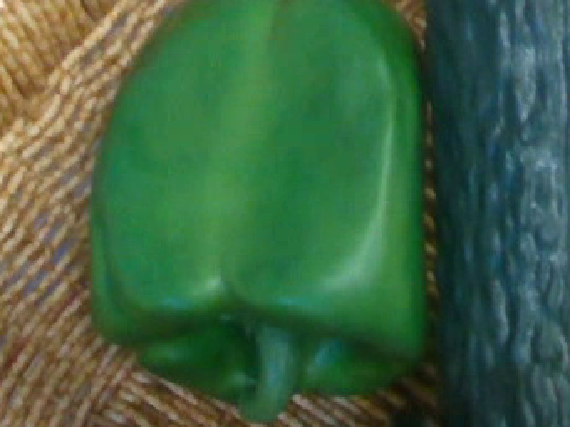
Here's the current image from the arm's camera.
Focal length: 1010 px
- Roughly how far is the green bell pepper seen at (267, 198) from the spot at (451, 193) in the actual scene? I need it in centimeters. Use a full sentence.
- Between the green bell pepper seen at (267, 198) and the spot at (451, 193), the distance is 3.5 centimeters.
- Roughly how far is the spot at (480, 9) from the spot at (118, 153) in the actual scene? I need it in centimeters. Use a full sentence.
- Between the spot at (480, 9) and the spot at (118, 153), the distance is 7.3 centimeters.
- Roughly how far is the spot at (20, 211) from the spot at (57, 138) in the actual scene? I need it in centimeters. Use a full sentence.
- Between the spot at (20, 211) and the spot at (57, 138), the distance is 1.8 centimeters.
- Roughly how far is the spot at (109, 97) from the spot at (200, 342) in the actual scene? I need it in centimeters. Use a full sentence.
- Between the spot at (109, 97) and the spot at (200, 342), the distance is 6.2 centimeters.
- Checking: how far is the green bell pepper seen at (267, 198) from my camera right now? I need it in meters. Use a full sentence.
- From the viewpoint of this photo, the green bell pepper seen at (267, 198) is 0.189 meters away.
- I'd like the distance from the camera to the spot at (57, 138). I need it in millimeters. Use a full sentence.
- From where the picture was taken, the spot at (57, 138) is about 222 millimeters away.
